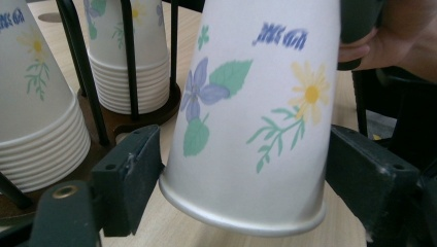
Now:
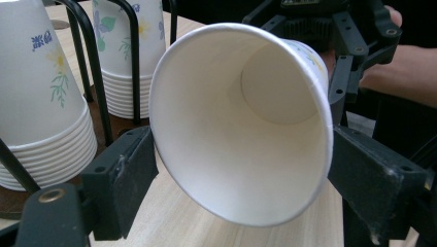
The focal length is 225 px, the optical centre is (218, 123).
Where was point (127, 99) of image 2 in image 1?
[123, 92]
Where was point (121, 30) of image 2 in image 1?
[113, 14]
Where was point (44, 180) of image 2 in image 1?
[25, 183]
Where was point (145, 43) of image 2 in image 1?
[141, 30]
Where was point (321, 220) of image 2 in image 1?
[339, 229]
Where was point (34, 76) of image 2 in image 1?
[2, 63]
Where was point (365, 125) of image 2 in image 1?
[378, 121]
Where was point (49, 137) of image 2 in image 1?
[28, 134]
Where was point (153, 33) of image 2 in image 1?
[149, 18]
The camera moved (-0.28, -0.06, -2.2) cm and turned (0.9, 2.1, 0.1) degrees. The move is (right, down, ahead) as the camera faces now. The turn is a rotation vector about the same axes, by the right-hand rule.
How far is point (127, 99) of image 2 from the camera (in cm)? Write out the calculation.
In image 1: (123, 92)
Lens distortion: small
With the camera's turn undone = (123, 92) rotated by (-0.9, -2.1, -0.1) degrees = (113, 95)
Disparity in x = 113 - 127 = -14 px
Pixels from centre = 113 - 218 = -105 px
Depth = (focal length * move right - pixels from centre * move ahead) / disparity = (225 * (-0.28) - (-105) * (-2.2)) / (-14) = (-63 - 231) / (-14) = -294 / (-14) = 21.0 cm
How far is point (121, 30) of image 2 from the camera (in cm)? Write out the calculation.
In image 1: (113, 14)
Lens distortion: small
With the camera's turn undone = (113, 14) rotated by (-0.9, -2.1, -0.1) degrees = (103, 17)
Disparity in x = 103 - 121 = -18 px
Pixels from centre = 103 - 218 = -115 px
Depth = (focal length * move right - pixels from centre * move ahead) / disparity = (225 * (-0.28) - (-115) * (-2.2)) / (-18) = (-63 - 253) / (-18) = -316 / (-18) = 17.6 cm
